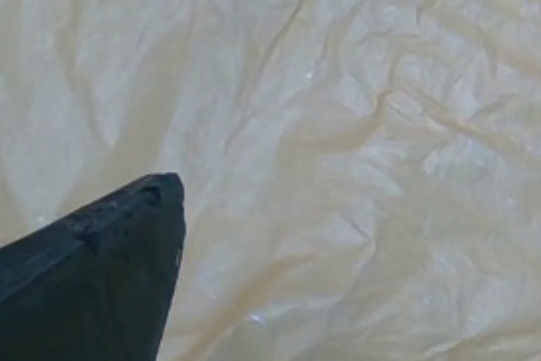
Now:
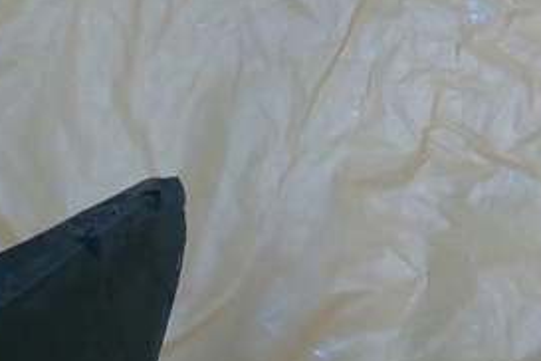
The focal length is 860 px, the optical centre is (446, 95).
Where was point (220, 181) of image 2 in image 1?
[164, 138]
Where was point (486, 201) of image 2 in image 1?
[443, 170]
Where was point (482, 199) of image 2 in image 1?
[438, 168]
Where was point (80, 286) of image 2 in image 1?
on the gripper
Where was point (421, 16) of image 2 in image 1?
out of view
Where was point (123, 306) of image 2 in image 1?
on the gripper
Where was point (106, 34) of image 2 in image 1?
out of view
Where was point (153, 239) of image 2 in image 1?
on the gripper
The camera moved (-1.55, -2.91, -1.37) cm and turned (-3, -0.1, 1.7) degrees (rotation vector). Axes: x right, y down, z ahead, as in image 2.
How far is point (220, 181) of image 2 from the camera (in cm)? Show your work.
Match in image 1: (164, 138)
Lens distortion: small
With the camera's turn undone = (164, 138) rotated by (3, 0.1, -1.7) degrees = (167, 101)
Shift in y = 101 - 181 = -80 px
Pixels from centre = 101 - 95 = 6 px
Depth = (focal length · move down - pixels from centre · move ahead) / shift = (860 · (-2.91) - 6 · (-1.37)) / (-80) = (-2502.6 - (-8.22)) / (-80) = -2494.38 / (-80) = 31.2 cm
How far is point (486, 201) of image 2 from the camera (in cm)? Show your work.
Match in image 1: (443, 170)
Lens distortion: small
With the camera's turn undone = (443, 170) rotated by (3, 0.1, -1.7) degrees = (446, 125)
Shift in y = 125 - 201 = -76 px
Pixels from centre = 125 - 95 = 30 px
Depth = (focal length · move down - pixels from centre · move ahead) / shift = (860 · (-2.91) - 30 · (-1.37)) / (-76) = (-2502.6 - (-41.1)) / (-76) = -2461.5 / (-76) = 32.4 cm
